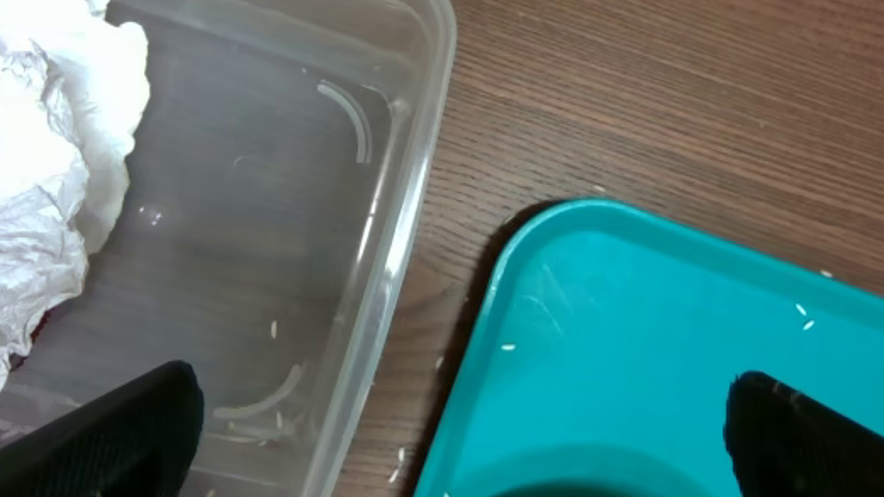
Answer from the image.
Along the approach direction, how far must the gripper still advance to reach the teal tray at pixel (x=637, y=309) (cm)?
approx. 14.1 cm
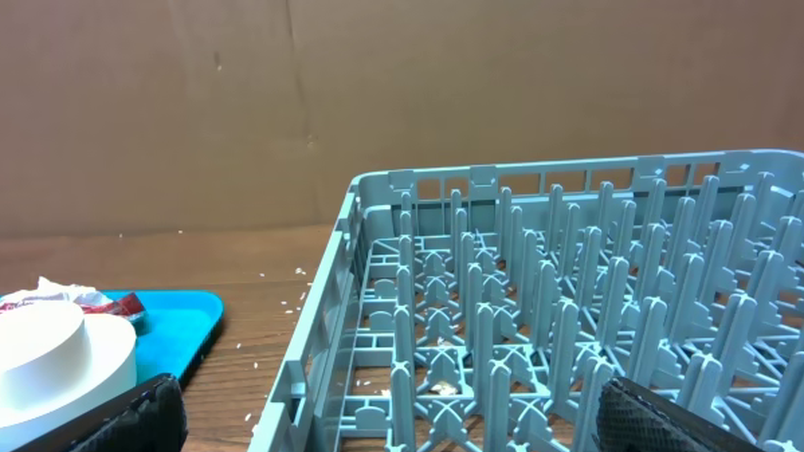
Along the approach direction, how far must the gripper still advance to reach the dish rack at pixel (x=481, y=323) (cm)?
approx. 13.5 cm
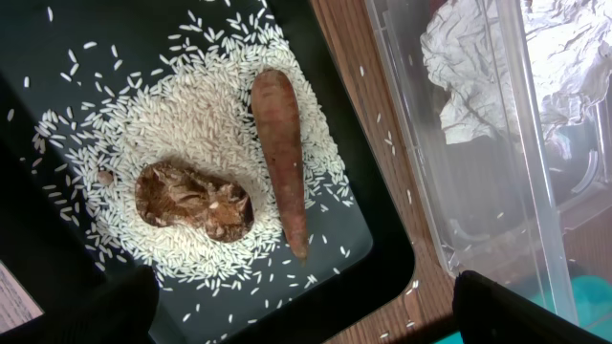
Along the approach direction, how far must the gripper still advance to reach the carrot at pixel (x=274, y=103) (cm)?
approx. 10.2 cm
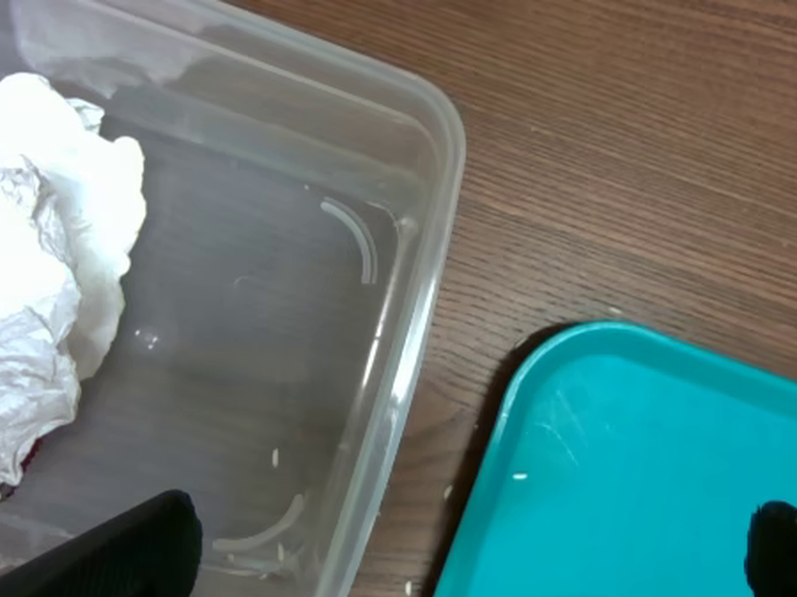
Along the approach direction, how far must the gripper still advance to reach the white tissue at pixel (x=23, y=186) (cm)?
approx. 11.4 cm
